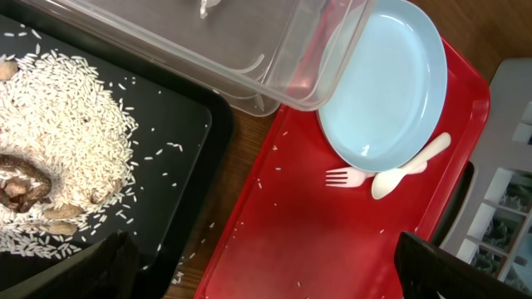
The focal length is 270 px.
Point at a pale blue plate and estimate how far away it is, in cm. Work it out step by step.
Position in the image: (391, 91)
Edges: (352, 165), (429, 18)
Size in pixels = sqrt((429 - 352)**2 + (165 - 18)**2) = 166 px
Actual size ~ 18.5 cm
Depth = focal length * actual size / size in pixels = 270 * 18.5 / 166 = 30.1 cm
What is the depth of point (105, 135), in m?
0.218
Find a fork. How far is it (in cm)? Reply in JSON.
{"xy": [342, 176], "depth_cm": 31.1}
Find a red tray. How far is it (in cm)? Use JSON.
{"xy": [333, 241], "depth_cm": 33.2}
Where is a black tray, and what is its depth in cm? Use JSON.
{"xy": [184, 142], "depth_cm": 24.4}
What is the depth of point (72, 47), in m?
0.199
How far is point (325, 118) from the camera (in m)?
0.288
